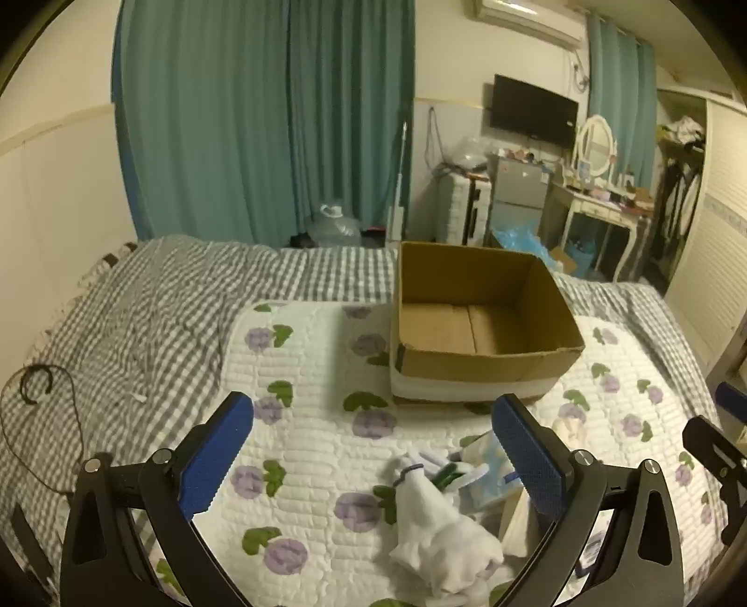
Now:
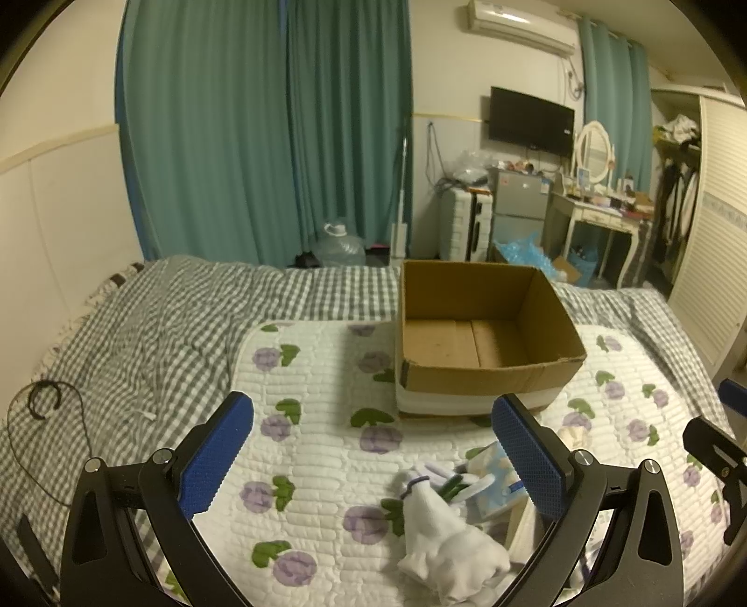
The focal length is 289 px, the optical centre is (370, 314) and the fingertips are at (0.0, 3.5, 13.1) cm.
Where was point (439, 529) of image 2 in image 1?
[433, 519]
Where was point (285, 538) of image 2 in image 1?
[276, 524]
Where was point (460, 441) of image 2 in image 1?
[455, 428]
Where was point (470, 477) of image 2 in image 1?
[464, 466]
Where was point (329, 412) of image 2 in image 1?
[322, 396]
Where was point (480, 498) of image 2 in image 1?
[474, 487]
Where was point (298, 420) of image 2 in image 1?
[290, 403]
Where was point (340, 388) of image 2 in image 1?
[334, 371]
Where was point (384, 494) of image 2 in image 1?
[377, 481]
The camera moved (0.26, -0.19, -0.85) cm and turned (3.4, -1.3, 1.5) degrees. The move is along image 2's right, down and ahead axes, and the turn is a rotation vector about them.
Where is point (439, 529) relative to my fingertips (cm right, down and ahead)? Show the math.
Same point in image 1: (433, 519)
Lens distortion: too large to triangulate
Depth by eye ≈ 19.3 cm
Right of the camera ≈ 5.9 cm
Down from the camera ≈ 18.5 cm
Offset = (right, down, depth) - fingertips = (5.9, 18.5, 19.3) - (0.0, 3.5, 13.1) = (5.9, 15.0, 6.2) cm
Would the fingertips close on that exact spot? no
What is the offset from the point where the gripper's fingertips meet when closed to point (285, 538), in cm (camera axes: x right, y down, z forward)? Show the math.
Same point in image 1: (276, 524)
Lens distortion: too large to triangulate
Depth by eye ≈ 22.5 cm
Right of the camera ≈ -8.9 cm
Down from the camera ≈ 23.4 cm
Offset = (right, down, depth) - fingertips = (-8.9, 23.4, 22.5) - (0.0, 3.5, 13.1) = (-8.9, 19.9, 9.4) cm
Would the fingertips close on that exact spot? no
